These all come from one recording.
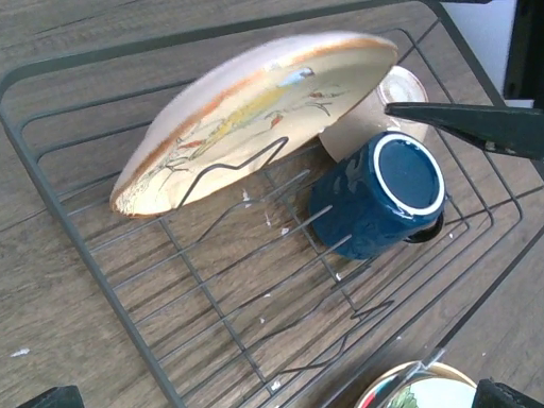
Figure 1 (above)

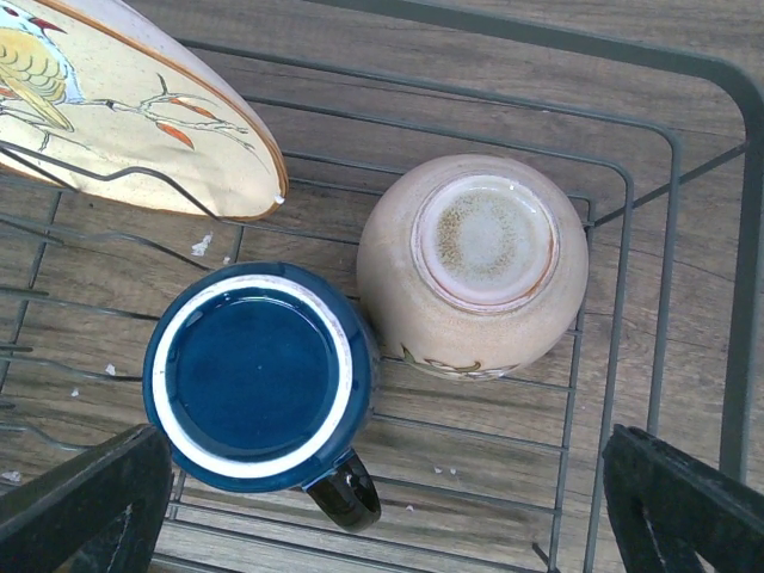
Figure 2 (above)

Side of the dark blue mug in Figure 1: right.
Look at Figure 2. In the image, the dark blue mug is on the left.
